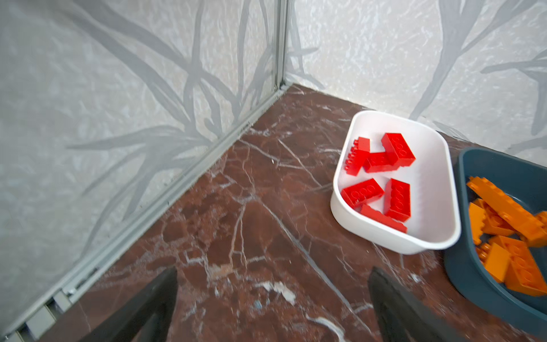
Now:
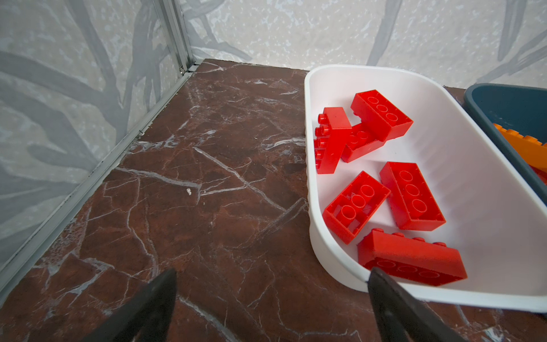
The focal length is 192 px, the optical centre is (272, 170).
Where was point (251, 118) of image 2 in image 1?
[315, 131]
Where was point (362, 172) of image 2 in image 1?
[372, 178]
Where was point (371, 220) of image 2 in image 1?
[370, 205]
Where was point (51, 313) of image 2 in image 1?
[213, 191]
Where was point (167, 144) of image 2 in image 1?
[264, 134]
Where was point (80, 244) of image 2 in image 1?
[223, 168]
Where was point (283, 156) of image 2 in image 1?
[328, 158]
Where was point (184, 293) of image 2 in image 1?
[265, 203]
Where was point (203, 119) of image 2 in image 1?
[285, 124]
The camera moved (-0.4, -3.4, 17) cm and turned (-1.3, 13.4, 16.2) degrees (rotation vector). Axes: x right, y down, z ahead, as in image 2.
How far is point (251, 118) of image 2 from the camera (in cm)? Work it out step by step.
In image 1: (315, 131)
Lens distortion: small
With the camera's turn undone = (315, 131) rotated by (1.3, -13.4, -16.2) degrees = (257, 123)
Parallax in x = 257 − 251 = 6 px, too small to triangulate
Depth ≈ 28.5 cm
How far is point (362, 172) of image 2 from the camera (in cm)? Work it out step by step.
In image 1: (372, 178)
Lens distortion: small
With the camera's turn undone = (372, 178) rotated by (1.3, -13.4, -16.2) degrees = (319, 153)
Parallax in x = 319 − 362 = -43 px
Pixels from centre = 319 − 272 = 47 px
Depth = (focal length × move right − pixels from centre × move ahead) ÷ parallax = (192 × (-0.4) − 47 × 17) ÷ (-43) = (-76.8 − 799) ÷ (-43) = -875.8 ÷ (-43) = 20.4 cm
